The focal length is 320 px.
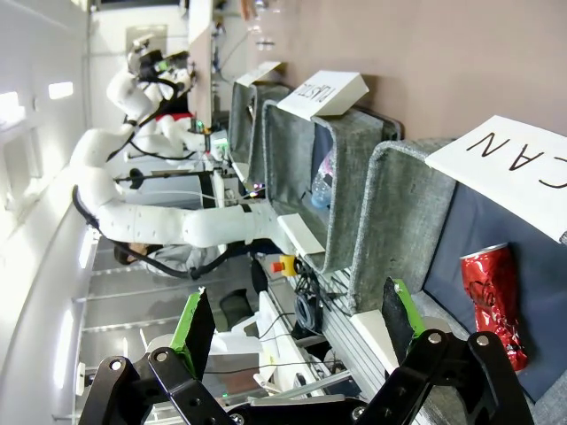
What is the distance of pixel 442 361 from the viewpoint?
8.8 cm

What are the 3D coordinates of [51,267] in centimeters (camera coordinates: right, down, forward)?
(-248.4, 52.8, 281.0)

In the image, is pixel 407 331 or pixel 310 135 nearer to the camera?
pixel 407 331

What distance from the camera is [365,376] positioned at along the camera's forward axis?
0.801 metres

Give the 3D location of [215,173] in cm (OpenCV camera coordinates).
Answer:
(-47.0, -30.8, 218.9)

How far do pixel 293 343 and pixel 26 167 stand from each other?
286.0 centimetres

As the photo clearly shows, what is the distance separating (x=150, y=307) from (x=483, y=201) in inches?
155.06

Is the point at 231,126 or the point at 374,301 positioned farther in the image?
the point at 231,126

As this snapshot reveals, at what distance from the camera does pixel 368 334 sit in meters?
0.350

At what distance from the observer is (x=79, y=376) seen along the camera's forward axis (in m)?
2.482

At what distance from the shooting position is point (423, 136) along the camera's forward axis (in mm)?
360

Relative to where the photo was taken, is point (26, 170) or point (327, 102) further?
point (26, 170)

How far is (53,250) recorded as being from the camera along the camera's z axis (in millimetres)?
2921

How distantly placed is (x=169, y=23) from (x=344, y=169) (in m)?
5.969

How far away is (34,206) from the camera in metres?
2.484

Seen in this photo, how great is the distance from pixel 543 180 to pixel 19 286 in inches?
120.10

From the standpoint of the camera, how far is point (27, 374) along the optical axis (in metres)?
1.804
